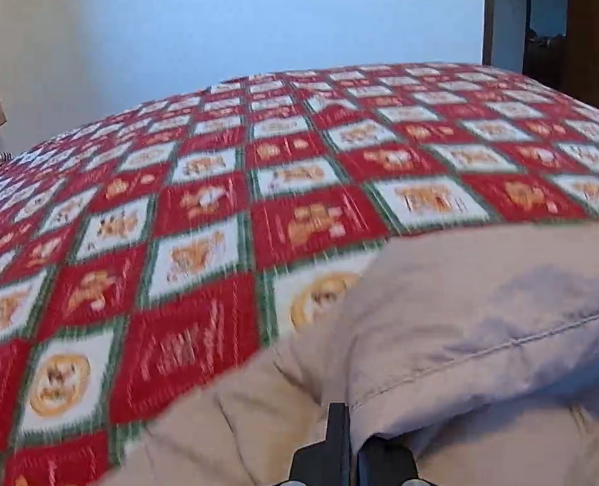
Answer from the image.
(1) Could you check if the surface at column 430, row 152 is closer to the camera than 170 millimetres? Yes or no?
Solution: no
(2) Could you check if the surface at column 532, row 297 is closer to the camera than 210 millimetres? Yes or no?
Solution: yes
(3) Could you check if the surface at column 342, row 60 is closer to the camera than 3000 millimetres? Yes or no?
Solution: yes
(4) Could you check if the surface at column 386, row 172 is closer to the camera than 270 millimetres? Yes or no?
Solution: no
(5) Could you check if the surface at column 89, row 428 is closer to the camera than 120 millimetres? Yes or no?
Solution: no
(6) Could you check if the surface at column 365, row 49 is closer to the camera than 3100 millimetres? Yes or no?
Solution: yes
